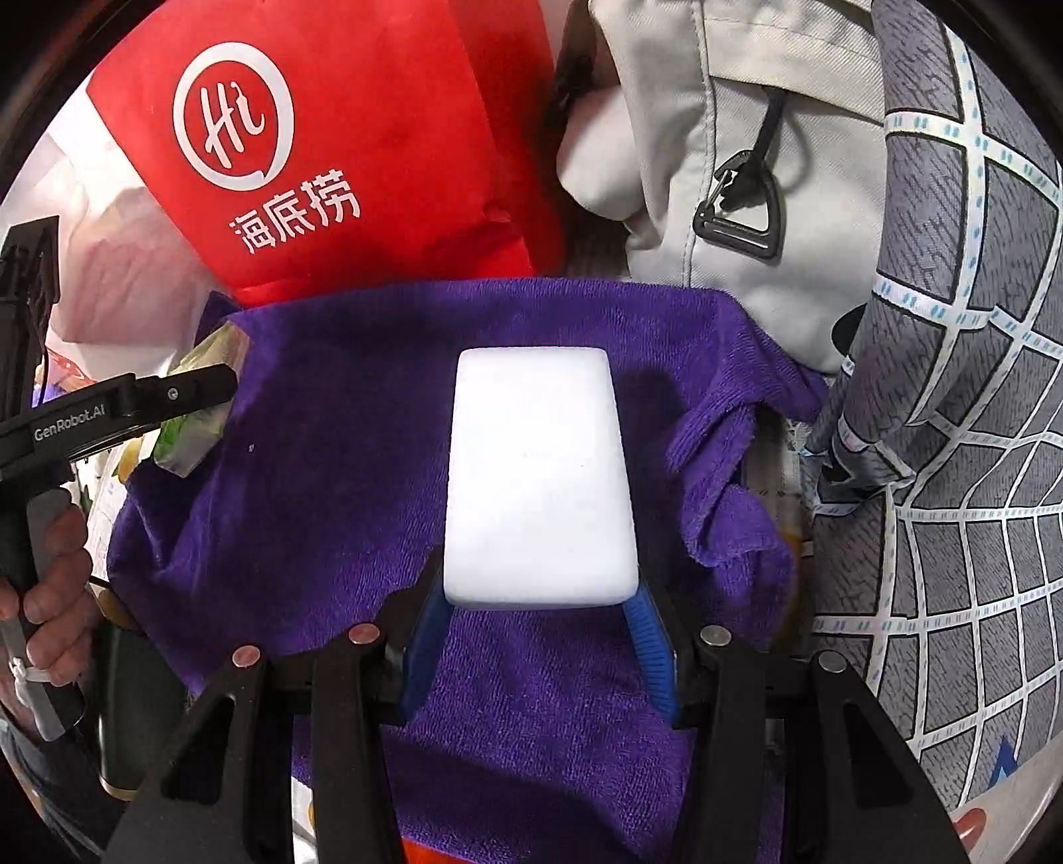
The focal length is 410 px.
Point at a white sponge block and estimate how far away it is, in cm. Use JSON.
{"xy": [540, 529], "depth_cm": 11.0}
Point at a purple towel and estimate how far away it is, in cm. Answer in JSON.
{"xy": [537, 751], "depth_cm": 10.8}
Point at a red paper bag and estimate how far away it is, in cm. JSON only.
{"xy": [323, 145], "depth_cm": 11.3}
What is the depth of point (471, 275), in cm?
17.5
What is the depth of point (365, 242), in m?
0.16
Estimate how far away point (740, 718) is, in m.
0.05
